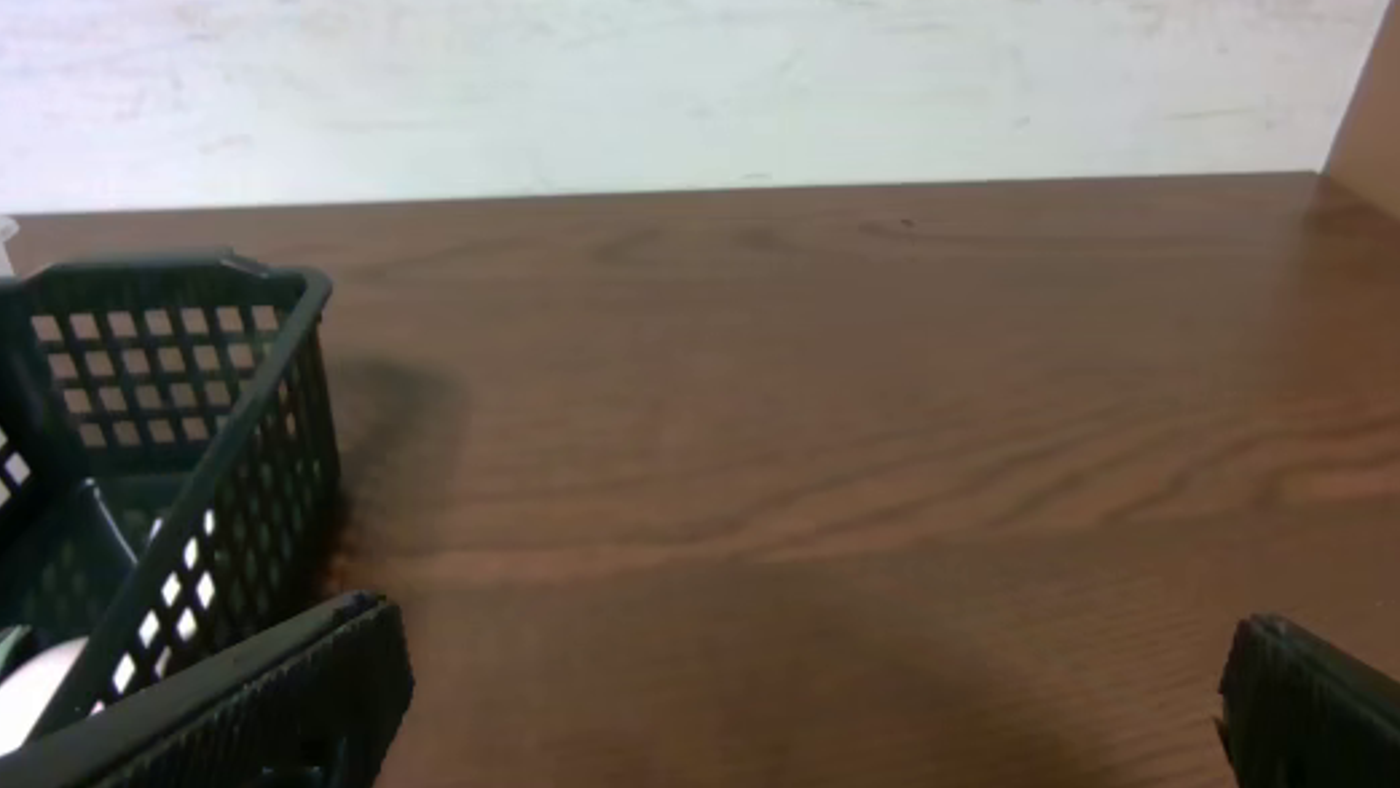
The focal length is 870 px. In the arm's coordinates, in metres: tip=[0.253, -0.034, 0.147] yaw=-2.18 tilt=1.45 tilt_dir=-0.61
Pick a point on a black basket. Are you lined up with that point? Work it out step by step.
Black basket: pixel (146, 411)
Where the gripper would land if lowered straight down: below the picture
Error right in the picture ≈ -0.251 m
Error up in the picture ≈ 0.202 m
Picture right, in the arm's axes = (cos(yaw), sin(yaw)) = (cos(-2.18), sin(-2.18)) = (-0.572, -0.820)
Picture up, in the arm's axes = (-sin(yaw), cos(yaw)) = (0.820, -0.572)
Move = error right * picture right + error up * picture up = -0.251 * (-0.572, -0.820) + 0.202 * (0.820, -0.572) = (0.309, 0.090) m
New position = tip + move = (0.253, -0.034) + (0.309, 0.090) = (0.562, 0.056) m
Distance to move = sqrt(0.309^2 + 0.090^2) = 0.322 m
Lined up (within 0.02 m)? 0.322 >= 0.02, so no
